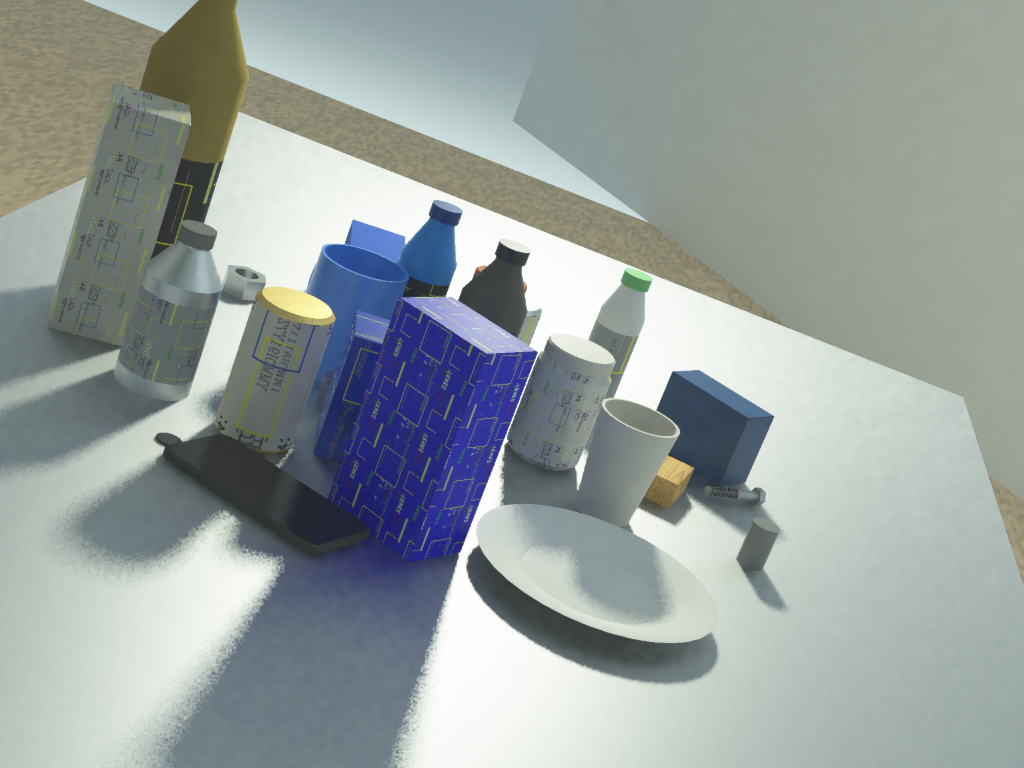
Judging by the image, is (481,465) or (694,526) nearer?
(481,465)

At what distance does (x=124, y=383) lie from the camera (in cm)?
144.4

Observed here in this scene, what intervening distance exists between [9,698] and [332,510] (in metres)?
0.39

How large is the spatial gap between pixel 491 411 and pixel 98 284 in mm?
393

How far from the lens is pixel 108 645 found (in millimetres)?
1083

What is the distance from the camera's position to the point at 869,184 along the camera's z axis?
204.96 inches

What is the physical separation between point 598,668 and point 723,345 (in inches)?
38.14

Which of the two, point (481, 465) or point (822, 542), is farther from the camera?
point (822, 542)

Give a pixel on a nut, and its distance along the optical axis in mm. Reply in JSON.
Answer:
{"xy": [243, 282], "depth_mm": 1727}

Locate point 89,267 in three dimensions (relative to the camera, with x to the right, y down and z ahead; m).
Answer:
(-0.356, -0.098, 1.486)

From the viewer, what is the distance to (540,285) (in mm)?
2154

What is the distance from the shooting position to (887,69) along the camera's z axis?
204.67 inches

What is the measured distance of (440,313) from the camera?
132.3 centimetres

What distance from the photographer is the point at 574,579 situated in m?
1.40

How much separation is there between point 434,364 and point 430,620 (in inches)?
7.44

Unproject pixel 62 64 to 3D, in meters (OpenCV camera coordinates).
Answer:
(-1.335, -0.949, 5.236)

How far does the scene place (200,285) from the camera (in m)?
1.42

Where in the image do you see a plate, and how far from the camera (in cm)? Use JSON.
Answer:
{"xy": [596, 573], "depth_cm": 142.6}

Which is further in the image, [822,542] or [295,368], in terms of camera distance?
[822,542]
